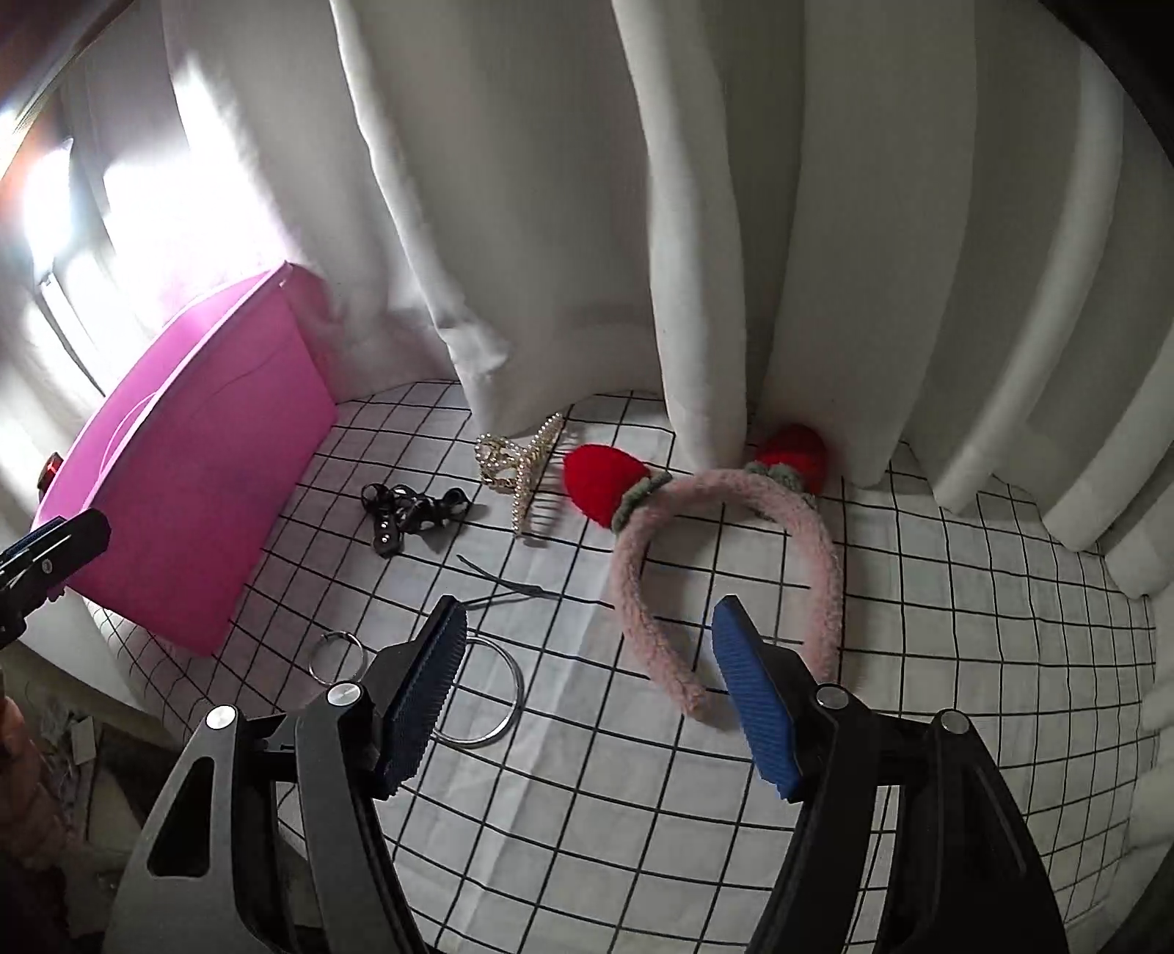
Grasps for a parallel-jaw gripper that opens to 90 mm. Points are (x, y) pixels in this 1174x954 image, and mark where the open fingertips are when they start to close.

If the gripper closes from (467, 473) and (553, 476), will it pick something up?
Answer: Yes

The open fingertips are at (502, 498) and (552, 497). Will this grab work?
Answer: Yes

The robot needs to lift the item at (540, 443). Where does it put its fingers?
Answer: [[464, 471], [563, 470]]

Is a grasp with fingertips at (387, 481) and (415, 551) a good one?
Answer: Yes

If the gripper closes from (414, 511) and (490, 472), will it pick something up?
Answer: No

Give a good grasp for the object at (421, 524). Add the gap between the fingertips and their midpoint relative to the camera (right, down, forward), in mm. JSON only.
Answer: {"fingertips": [[396, 545], [423, 489]], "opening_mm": 55, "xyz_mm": [-142, 12, 340]}

